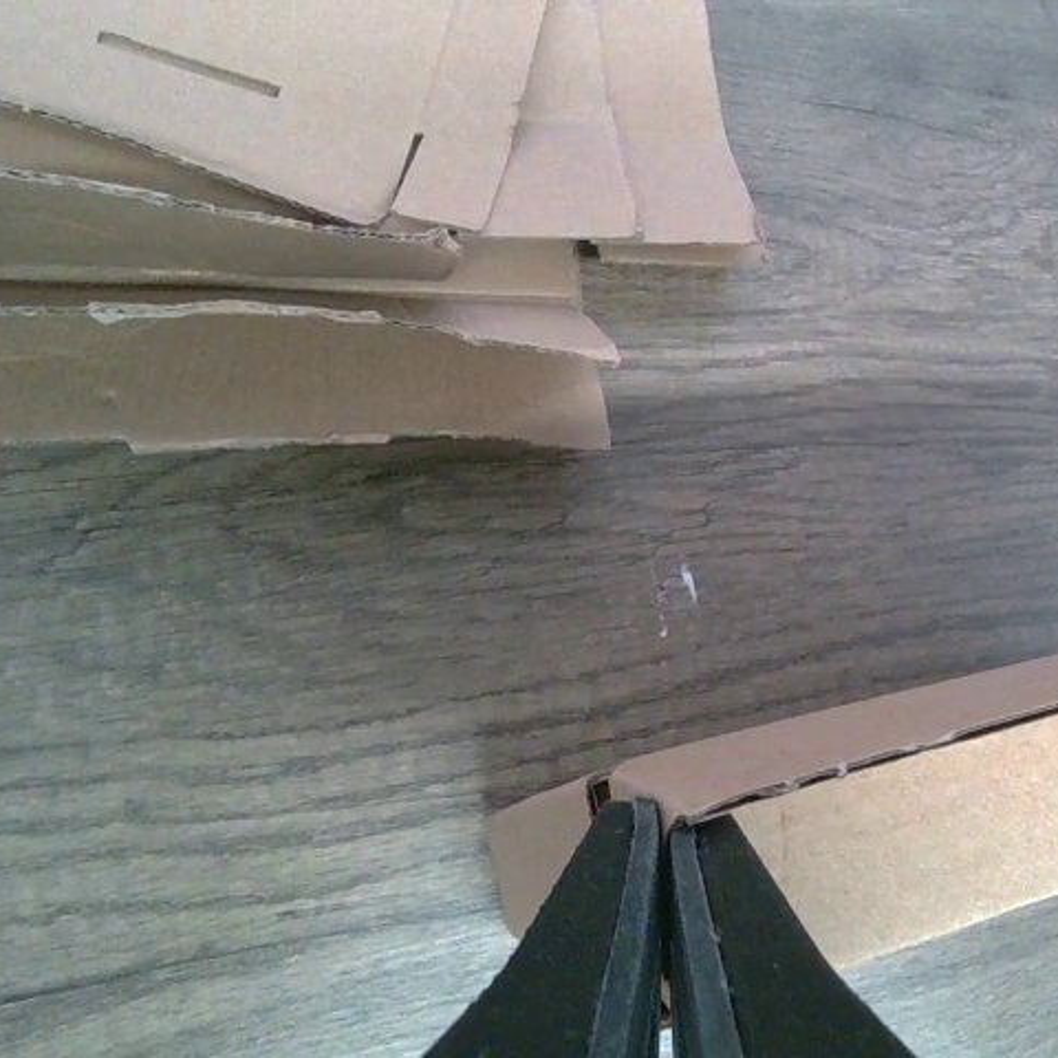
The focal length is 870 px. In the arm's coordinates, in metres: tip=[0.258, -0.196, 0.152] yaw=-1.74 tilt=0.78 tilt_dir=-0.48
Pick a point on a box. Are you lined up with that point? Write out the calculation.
Box: pixel (918, 814)
Spot straight below the gripper: (513, 828)
Error right in the picture: about 0.029 m
Error up in the picture: about 0.004 m
Picture right, in the arm's axes = (cos(yaw), sin(yaw)) = (cos(-1.74), sin(-1.74)) = (-0.168, -0.986)
Picture up, in the arm's axes = (-sin(yaw), cos(yaw)) = (0.986, -0.168)
Move = error right * picture right + error up * picture up = 0.029 * (-0.168, -0.986) + 0.004 * (0.986, -0.168) = (-0.001, -0.029) m
New position = tip + move = (0.258, -0.196) + (-0.001, -0.029) = (0.257, -0.225) m
Length of the move = sqrt((-0.001)^2 + (-0.029)^2) = 0.029 m
Lined up (within 0.02 m)? 0.029 >= 0.02, so no
